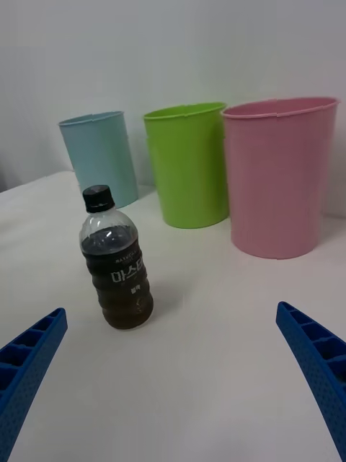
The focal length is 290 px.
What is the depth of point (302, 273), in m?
0.419
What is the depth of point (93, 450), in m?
0.249
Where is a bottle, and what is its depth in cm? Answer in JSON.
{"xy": [117, 260], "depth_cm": 31.5}
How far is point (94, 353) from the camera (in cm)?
34.2
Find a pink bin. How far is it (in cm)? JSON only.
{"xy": [277, 177], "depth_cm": 39.5}
